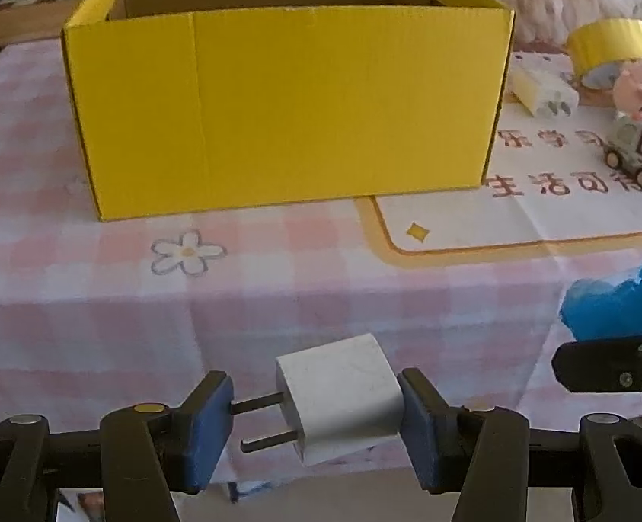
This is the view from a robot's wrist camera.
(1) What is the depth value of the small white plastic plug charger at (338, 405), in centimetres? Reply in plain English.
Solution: 13.2 centimetres, roughly.
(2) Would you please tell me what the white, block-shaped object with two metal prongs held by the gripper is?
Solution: It is a plug-in power adapter.
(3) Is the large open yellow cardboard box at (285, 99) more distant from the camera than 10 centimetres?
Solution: yes
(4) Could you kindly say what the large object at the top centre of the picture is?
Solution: A yellow cardboard box.
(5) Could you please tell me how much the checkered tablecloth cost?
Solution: Sorry, the photo can't show that.
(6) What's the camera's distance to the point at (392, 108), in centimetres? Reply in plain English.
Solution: It's about 29.5 centimetres away.
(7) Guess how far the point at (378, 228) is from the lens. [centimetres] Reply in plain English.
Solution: Its depth is about 31.1 centimetres.
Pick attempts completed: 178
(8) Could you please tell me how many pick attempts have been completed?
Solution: So far, 178 pick attempts have been completed.
